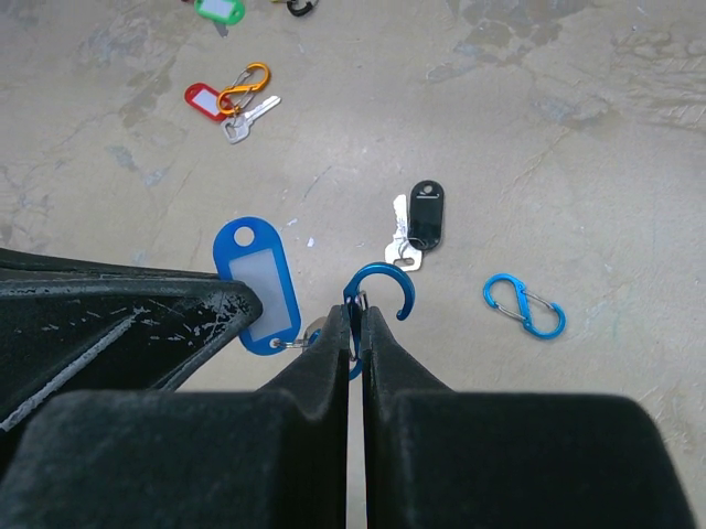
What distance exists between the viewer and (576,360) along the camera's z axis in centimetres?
25.5

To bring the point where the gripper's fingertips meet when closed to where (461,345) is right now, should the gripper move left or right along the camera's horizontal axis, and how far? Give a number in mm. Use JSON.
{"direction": "right", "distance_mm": 65}

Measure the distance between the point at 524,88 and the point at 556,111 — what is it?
0.03 metres

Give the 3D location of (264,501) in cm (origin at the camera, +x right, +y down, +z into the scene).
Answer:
(-0.7, 1.7, 3.1)

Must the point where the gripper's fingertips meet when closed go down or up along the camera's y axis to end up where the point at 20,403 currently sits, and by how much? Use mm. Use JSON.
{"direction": "down", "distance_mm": 17}

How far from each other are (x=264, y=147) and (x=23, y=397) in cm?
26.0

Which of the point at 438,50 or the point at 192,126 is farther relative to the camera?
the point at 192,126

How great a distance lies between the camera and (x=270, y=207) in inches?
12.80

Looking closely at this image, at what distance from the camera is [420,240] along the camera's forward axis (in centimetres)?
28.5

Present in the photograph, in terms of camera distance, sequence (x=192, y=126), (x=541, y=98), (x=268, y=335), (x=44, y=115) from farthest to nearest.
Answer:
1. (x=44, y=115)
2. (x=192, y=126)
3. (x=541, y=98)
4. (x=268, y=335)

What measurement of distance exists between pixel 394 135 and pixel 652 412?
0.23 meters

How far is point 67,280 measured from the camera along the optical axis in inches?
4.31

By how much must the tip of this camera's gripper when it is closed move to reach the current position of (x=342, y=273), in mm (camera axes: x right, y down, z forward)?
(-11, -13, 153)

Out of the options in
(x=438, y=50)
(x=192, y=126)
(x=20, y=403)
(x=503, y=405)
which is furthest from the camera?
(x=192, y=126)

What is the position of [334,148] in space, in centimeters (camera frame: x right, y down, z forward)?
(-1.9, -9.0, 31.8)

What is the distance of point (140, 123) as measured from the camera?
0.37m

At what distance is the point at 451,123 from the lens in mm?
297

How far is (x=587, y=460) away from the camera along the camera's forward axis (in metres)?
0.03

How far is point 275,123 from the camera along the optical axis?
1.100 ft

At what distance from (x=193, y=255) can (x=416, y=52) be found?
0.742 feet

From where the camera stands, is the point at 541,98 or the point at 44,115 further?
the point at 44,115

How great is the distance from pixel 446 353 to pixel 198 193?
22.8 cm

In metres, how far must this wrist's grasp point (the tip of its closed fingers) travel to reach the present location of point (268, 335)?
0.03

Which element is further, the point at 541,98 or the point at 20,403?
the point at 541,98

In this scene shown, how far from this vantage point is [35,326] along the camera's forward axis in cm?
10.9

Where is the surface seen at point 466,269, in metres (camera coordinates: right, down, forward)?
(0.068, -0.001, 0.280)

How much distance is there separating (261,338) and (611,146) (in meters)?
0.25
